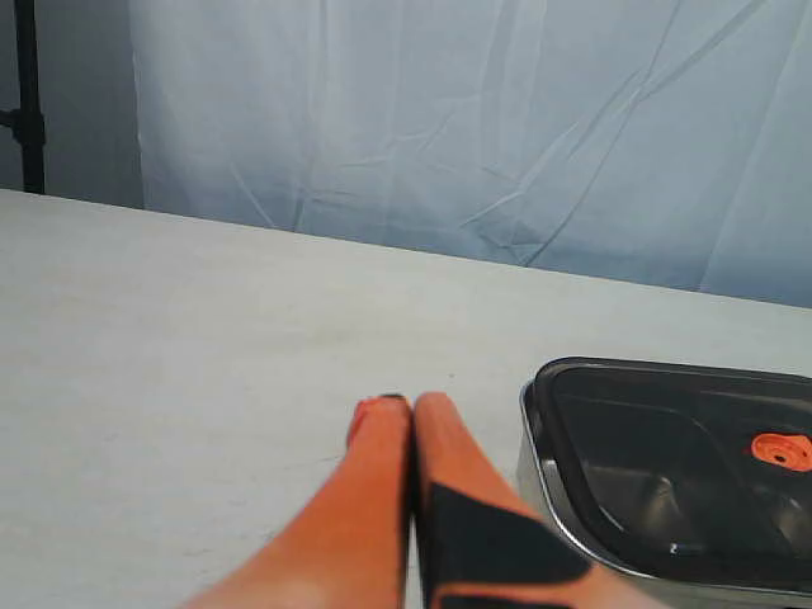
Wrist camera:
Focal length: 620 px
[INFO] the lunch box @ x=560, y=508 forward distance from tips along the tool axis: 13.2 centimeters
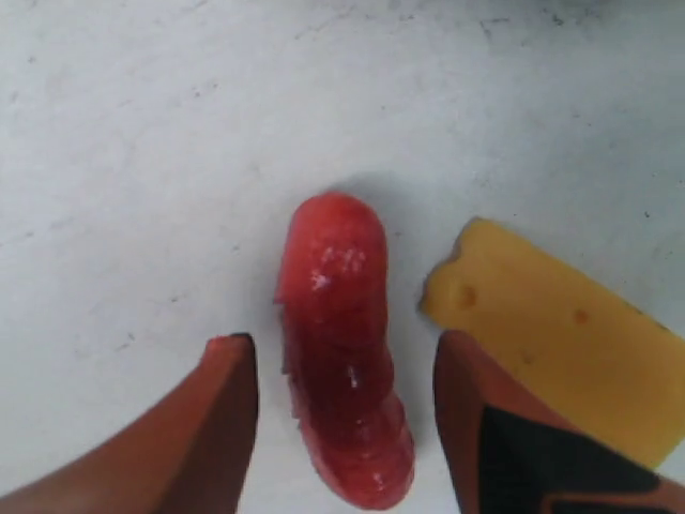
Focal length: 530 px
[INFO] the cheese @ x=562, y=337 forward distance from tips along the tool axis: 1.3 centimeters
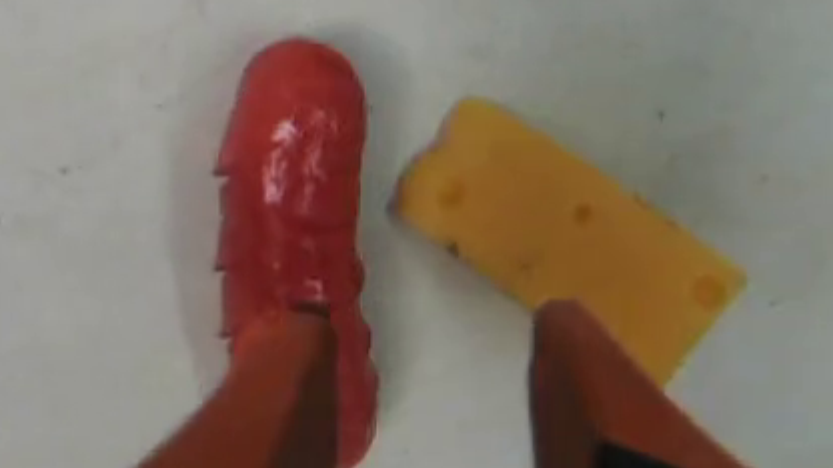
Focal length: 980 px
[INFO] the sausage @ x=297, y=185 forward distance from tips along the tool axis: 6.9 centimeters
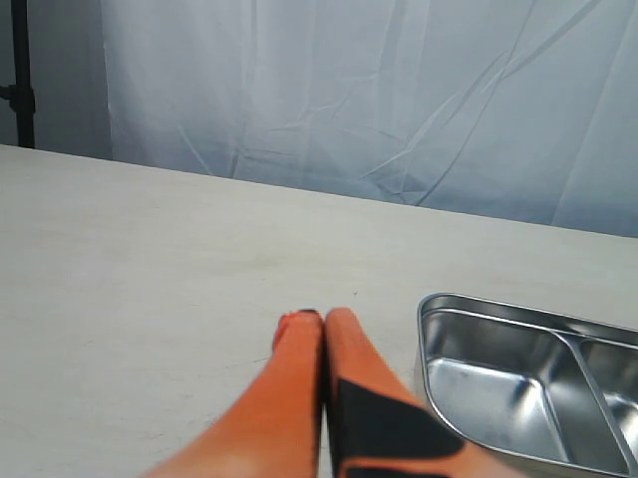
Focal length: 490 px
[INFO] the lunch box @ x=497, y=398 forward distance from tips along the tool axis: 21.7 centimeters
